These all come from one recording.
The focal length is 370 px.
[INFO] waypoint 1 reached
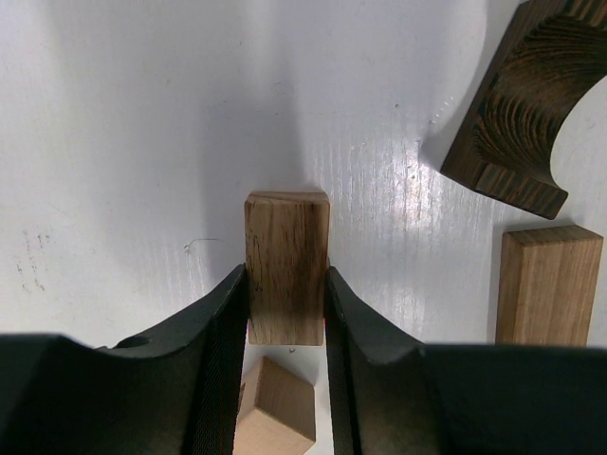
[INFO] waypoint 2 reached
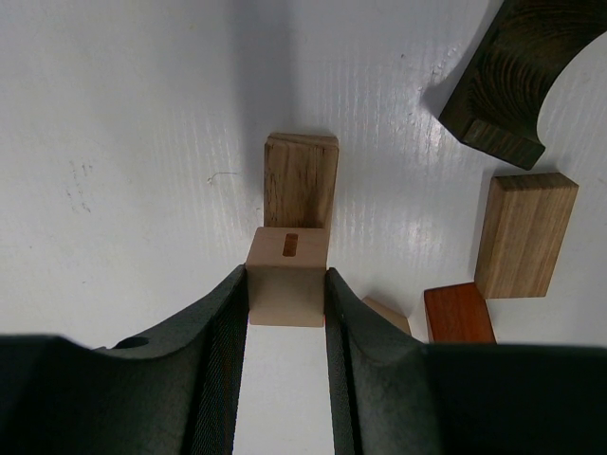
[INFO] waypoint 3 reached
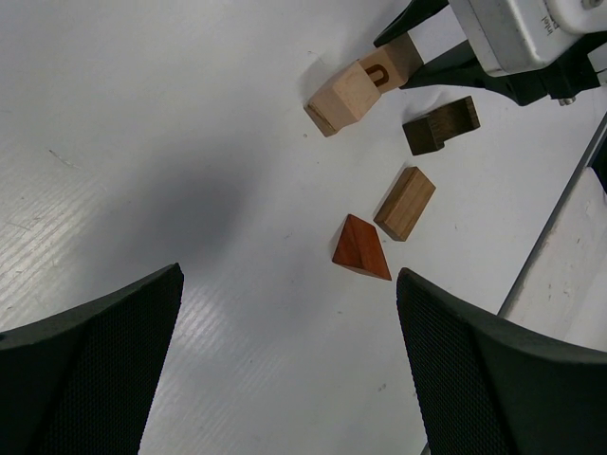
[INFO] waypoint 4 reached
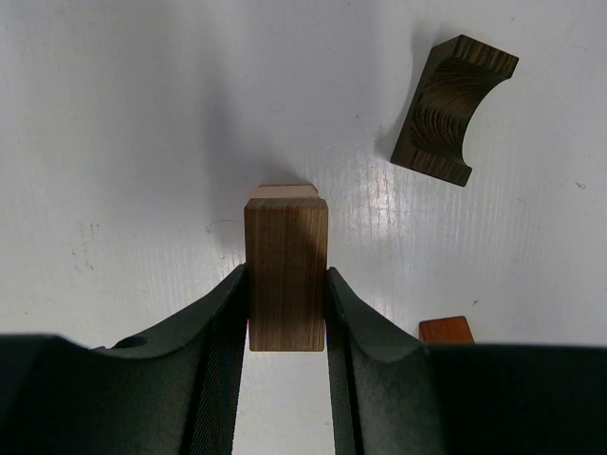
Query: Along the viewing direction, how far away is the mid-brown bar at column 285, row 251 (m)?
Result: The camera is 0.135 metres from the mid-brown bar at column 285, row 251.
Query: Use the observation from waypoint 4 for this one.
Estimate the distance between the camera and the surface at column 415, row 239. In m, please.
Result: Roughly 0.208 metres.
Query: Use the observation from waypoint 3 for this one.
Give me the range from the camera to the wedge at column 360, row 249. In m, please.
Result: 0.273 metres or so.
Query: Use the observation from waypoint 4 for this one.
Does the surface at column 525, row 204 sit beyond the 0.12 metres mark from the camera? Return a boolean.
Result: true
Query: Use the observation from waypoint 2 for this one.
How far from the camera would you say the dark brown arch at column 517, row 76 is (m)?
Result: Estimated at 0.127 metres.
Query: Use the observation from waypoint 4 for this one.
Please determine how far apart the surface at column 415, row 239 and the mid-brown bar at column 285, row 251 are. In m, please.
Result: Roughly 0.101 metres in a straight line.
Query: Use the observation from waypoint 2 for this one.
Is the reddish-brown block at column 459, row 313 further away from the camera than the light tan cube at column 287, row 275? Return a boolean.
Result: true
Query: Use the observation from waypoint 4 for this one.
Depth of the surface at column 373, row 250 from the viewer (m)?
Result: It's roughly 0.208 metres from the lens.
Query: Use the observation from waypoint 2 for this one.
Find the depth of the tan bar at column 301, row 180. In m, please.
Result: It's 0.152 metres away.
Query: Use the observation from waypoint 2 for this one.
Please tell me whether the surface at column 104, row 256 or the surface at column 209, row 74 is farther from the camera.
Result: My answer is the surface at column 104, row 256.
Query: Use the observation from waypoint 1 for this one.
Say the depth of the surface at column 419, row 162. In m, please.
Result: Estimated at 0.137 metres.
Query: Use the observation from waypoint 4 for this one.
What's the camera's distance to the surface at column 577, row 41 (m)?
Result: 0.185 metres, roughly.
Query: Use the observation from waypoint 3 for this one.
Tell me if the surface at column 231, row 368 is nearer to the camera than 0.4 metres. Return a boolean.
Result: true
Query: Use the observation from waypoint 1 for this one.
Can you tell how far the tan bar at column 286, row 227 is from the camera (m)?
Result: 0.130 metres.
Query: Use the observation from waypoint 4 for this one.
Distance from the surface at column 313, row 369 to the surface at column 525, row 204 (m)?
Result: My estimate is 0.156 metres.
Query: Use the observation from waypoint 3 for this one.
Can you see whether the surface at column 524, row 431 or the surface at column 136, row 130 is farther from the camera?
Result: It would be the surface at column 136, row 130.
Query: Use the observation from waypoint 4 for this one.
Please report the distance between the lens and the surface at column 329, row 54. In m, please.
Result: 0.177 metres, roughly.
